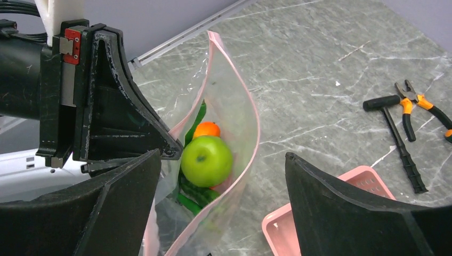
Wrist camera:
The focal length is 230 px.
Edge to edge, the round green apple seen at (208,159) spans 7.6 cm.
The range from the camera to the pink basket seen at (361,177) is 39.3 cm.
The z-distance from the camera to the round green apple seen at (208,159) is 33.0 cm.
